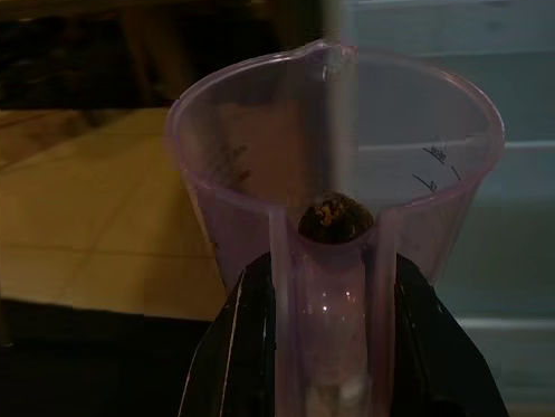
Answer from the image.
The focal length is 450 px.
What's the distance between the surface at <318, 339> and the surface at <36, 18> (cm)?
Best guess: 61cm.
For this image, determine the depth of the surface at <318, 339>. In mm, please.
It's 91mm away.
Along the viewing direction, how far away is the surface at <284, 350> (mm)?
It's about 86mm away.
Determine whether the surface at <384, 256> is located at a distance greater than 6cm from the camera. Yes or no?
yes
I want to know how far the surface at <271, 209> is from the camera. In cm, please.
I'd estimate 10cm.
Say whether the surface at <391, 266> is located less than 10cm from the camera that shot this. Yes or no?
yes
